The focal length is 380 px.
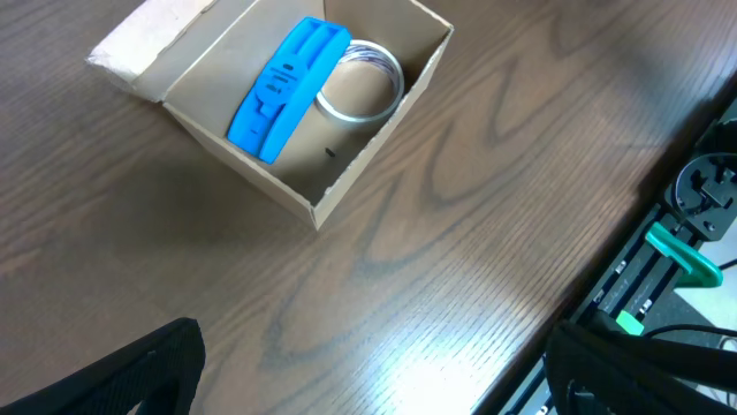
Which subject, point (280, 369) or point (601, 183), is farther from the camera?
point (601, 183)

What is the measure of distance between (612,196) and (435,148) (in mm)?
195

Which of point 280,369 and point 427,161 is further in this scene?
point 427,161

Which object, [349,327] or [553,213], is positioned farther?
[553,213]

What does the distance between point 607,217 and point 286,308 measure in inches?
13.27

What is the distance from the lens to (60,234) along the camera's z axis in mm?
337

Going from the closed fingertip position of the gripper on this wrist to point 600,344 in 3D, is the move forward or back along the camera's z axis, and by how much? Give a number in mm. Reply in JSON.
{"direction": "back", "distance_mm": 18}

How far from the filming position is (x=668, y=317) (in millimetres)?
355

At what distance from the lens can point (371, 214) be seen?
0.365 metres

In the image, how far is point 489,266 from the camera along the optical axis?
364mm

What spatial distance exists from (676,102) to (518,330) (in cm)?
32.5

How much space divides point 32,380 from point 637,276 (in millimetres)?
549

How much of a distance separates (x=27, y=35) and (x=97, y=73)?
82 millimetres

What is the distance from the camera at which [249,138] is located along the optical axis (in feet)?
1.130

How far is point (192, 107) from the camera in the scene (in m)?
0.297

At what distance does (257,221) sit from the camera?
354mm

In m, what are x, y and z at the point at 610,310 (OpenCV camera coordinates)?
(0.225, 0.096, 0.347)

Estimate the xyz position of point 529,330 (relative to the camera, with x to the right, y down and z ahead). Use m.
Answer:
(0.151, 0.117, 0.355)

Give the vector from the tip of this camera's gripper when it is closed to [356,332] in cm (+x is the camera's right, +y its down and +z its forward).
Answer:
(-1.2, 8.0, 24.6)

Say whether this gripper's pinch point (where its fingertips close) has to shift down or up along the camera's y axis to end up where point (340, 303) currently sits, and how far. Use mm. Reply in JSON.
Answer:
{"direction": "down", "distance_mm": 54}

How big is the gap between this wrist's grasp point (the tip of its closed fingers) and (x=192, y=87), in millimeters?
262

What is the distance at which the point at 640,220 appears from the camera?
0.374m

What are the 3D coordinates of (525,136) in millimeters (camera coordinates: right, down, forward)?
(165, -76, 398)

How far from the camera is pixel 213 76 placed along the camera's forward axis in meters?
0.294

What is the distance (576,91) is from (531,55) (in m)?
0.064
